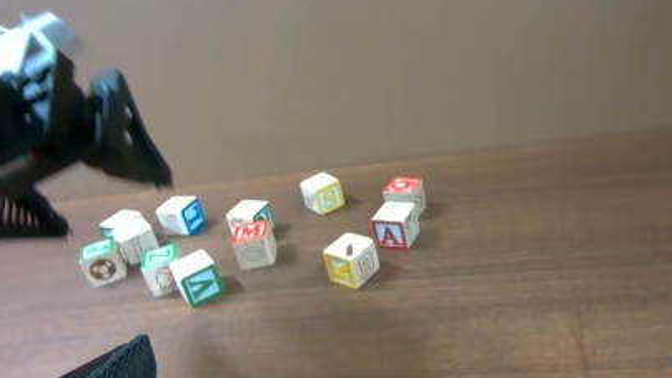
### If the pale cube seen at (x=351, y=260) were knocked directly away from the green-faced cube seen at (x=197, y=275), would it slide toward the left or right edge of the picture?
(a) left (b) right
b

### Trimming the picture from its right side, which would disappear sooner: the pale cube seen at (x=351, y=260) or the green-faced cube seen at (x=197, y=275)?
(a) the green-faced cube (b) the pale cube
b

